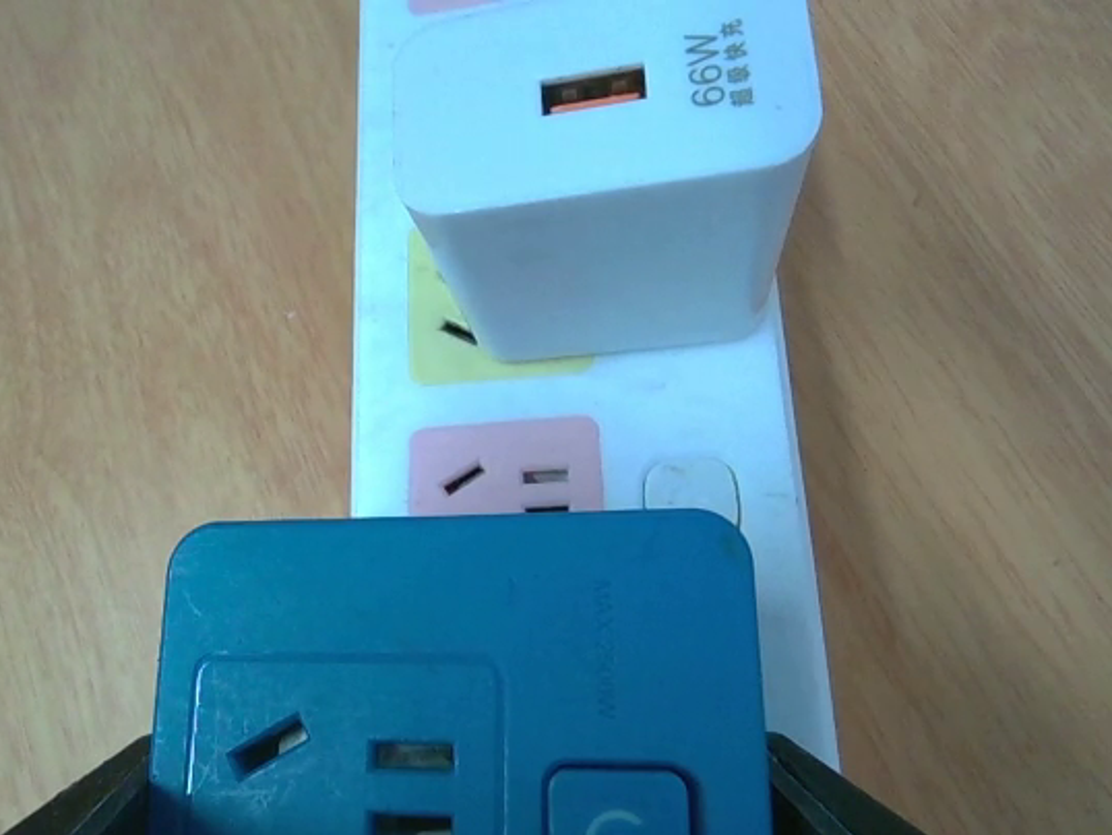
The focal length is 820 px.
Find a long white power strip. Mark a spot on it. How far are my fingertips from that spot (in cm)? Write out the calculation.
Where the fingertips would meet: pixel (458, 778), depth ≈ 9.5 cm
Long white power strip: pixel (676, 428), depth ≈ 13.7 cm
Ahead = object depth − fingertip depth = 13.7 − 9.5 = 4.2 cm
Right of the fingertips ≈ 3.7 cm
Down from the fingertips ≈ -4.4 cm
Distance = √(ahead² + right² + down²) = √(4.2² + 3.7² + (-4.4)²) = 7.1 cm
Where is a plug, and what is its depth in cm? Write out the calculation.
Location: (604, 156)
Edges: (397, 183), (802, 174)
Apparent size = √((802 − 397)² + (183 − 174)²) = 405 px
Actual size ≈ 4.7 cm
Distance from the camera = focal length × actual size ÷ apparent size = 820 × 4.7 ÷ 405 = 9.5 cm
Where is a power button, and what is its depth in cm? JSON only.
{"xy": [616, 821], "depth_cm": 7.5}
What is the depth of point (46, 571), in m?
0.190
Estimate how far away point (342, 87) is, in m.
0.207
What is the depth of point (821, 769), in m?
0.079
